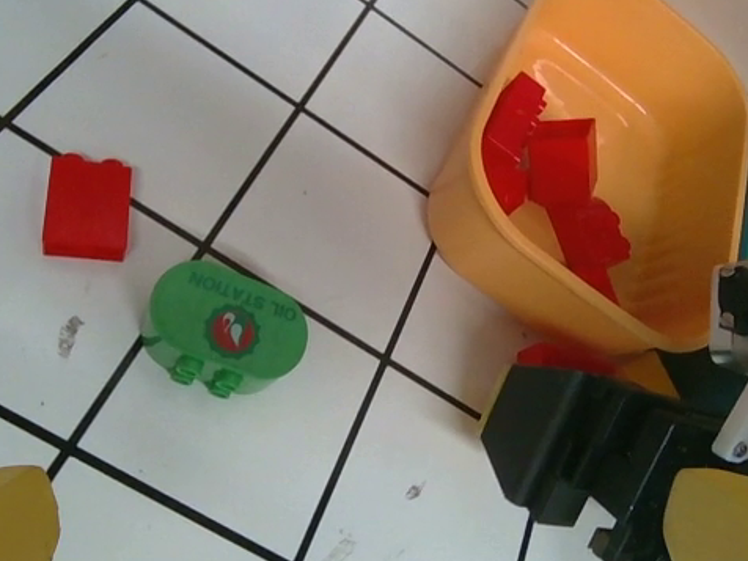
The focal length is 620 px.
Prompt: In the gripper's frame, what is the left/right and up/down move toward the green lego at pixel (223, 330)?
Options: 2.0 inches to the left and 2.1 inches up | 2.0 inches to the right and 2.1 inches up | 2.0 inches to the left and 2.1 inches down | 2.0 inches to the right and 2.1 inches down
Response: 2.0 inches to the left and 2.1 inches down

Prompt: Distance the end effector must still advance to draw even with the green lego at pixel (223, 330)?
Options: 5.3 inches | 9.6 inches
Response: 5.3 inches

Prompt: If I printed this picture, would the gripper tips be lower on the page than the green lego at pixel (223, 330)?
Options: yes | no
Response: yes

